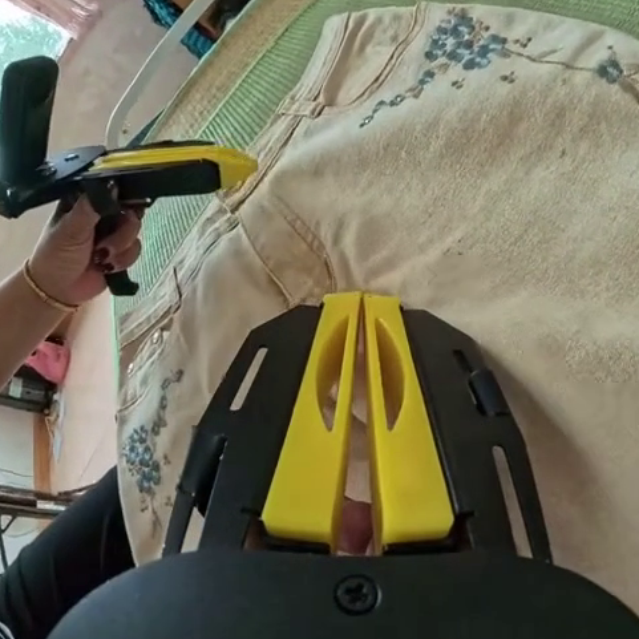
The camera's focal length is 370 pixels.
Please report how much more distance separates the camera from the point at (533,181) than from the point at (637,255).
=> Approx. 1.5 inches.
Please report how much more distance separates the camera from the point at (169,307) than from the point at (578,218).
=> Approx. 8.7 inches.
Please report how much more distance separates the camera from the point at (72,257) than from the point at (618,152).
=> Approx. 5.3 inches.
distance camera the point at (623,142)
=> Approx. 4.5 inches.
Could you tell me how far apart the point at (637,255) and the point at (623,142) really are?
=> Approx. 2.1 inches.
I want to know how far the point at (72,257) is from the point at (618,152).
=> Approx. 13.7 inches.
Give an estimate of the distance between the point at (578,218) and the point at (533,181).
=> Approx. 1.2 inches.
